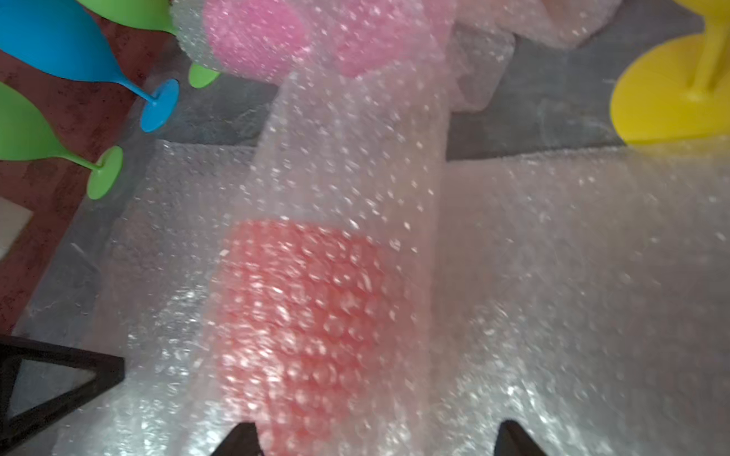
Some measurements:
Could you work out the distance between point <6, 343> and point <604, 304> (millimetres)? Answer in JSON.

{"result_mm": 314}

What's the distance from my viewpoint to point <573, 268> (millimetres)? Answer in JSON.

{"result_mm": 189}

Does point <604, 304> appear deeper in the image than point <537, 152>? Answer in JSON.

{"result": false}

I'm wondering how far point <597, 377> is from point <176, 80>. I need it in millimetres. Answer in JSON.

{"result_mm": 547}

